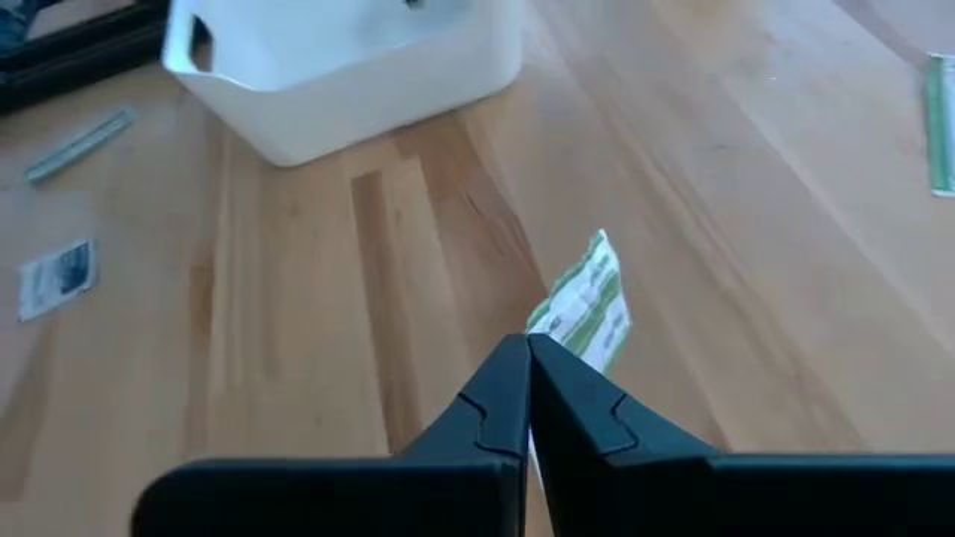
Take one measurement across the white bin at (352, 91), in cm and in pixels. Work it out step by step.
True span: about 18.2 cm
Edges: (182, 82), (509, 82)
Apparent span = 509 - 182 = 327 px
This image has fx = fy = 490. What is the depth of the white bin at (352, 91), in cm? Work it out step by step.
Distance from the camera = focal length * true span / apparent span = 490 * 18.2 / 327 = 27.3 cm
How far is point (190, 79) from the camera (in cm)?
24.7
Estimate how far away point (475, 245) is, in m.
0.252
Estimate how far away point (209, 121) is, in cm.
35.9
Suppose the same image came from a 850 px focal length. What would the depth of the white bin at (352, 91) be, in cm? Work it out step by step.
Distance from the camera = focal length * true span / apparent span = 850 * 18.2 / 327 = 47.3 cm
